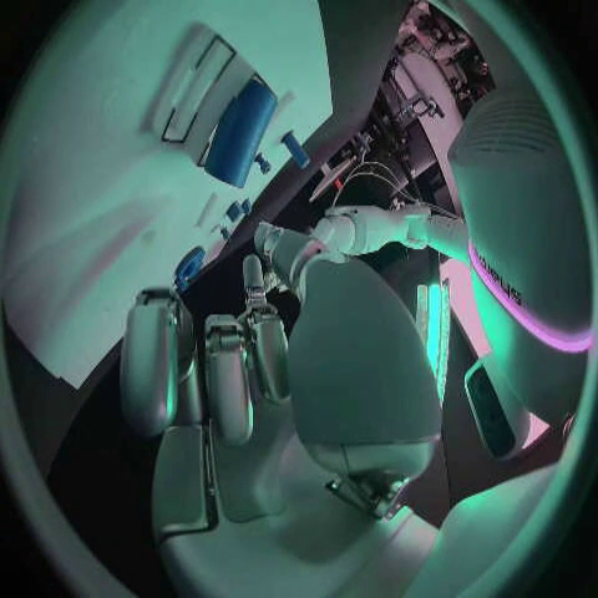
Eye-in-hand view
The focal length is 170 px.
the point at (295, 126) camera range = 19 centimetres.
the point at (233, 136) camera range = 8 centimetres.
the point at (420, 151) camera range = 104 centimetres.
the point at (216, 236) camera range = 30 centimetres.
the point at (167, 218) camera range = 13 centimetres.
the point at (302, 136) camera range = 23 centimetres.
